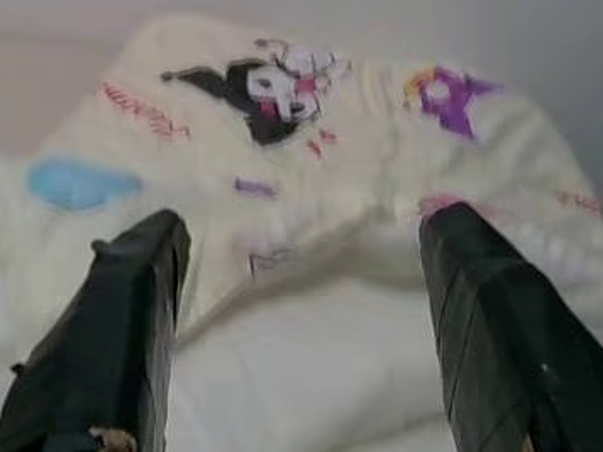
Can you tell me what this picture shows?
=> Two dark gripper fingers are held open over rumpled pale fabric, part of which is printed with cartoon-like figures and colorful marks.
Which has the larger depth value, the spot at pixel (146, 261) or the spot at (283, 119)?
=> spot at (283, 119)
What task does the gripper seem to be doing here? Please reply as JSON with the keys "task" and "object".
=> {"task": "reaching toward soft cloth, perhaps to grasp or arrange it", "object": "cream fabric with colorful printed designs"}
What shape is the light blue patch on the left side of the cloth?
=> It is a rounded, elongated blob, a bit like a cloud.
